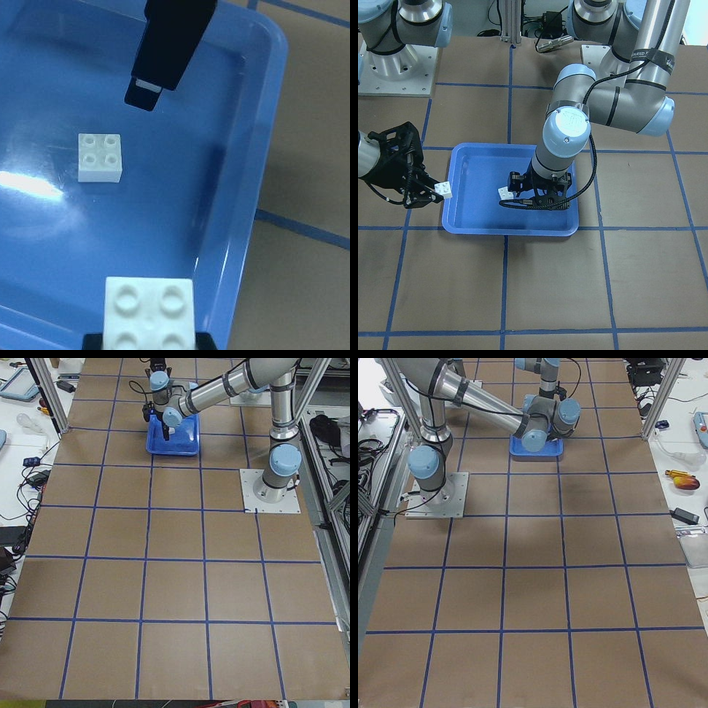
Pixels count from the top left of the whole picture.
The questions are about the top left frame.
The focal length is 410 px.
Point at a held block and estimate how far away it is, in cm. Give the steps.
Position in the image: (150, 334)
Edge pixels: (104, 324), (194, 326)
Apparent size = √((194 - 104)² + (326 - 324)²) = 90 px
True size ≈ 3.1 cm
Distance = focal length × true size / apparent size = 410 × 3.1 / 90 = 14.1 cm
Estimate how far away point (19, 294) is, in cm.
27.9
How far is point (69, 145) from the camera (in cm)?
32.8
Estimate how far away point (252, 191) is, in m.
0.29
